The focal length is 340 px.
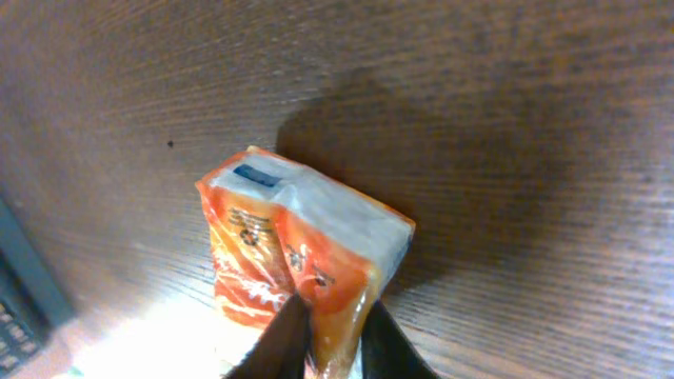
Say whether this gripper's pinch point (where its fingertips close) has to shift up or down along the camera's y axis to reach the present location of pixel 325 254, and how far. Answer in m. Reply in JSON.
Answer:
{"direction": "up", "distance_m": 0.021}

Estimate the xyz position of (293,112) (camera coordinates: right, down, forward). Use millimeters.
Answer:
(-11, -21, 91)

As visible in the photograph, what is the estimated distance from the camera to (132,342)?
322 mm

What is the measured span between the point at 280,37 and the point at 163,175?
0.093 meters

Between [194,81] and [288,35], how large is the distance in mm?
44

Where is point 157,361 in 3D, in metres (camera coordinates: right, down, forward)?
(-0.154, 0.151, 0.295)

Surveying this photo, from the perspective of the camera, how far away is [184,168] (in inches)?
5.33

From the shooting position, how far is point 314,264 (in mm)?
76

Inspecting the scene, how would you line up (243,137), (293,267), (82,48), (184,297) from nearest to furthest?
(293,267) → (243,137) → (82,48) → (184,297)

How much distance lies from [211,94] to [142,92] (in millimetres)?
42

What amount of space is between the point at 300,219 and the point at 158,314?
21.2cm

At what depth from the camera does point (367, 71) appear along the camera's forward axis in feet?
0.244

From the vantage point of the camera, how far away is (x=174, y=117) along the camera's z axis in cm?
12.5

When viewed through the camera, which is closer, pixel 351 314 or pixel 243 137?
pixel 351 314

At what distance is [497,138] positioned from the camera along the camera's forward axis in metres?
0.065

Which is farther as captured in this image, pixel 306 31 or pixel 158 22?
pixel 158 22

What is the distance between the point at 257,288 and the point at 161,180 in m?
0.085

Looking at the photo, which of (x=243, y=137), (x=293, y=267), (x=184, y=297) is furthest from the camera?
(x=184, y=297)

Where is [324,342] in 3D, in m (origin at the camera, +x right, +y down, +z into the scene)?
(-0.002, 0.036, 0.080)

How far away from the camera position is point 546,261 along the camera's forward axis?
70 mm

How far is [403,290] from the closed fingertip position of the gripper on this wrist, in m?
0.021

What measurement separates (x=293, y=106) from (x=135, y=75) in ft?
0.252

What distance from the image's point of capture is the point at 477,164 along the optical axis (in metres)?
0.069

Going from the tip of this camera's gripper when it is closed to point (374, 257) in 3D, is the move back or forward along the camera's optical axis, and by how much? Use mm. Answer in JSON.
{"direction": "back", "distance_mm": 22}

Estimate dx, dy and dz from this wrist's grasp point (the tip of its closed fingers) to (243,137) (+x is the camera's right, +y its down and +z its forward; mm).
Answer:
(-28, -51, 12)

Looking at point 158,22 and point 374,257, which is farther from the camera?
point 158,22

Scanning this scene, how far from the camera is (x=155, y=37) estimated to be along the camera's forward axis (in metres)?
0.112
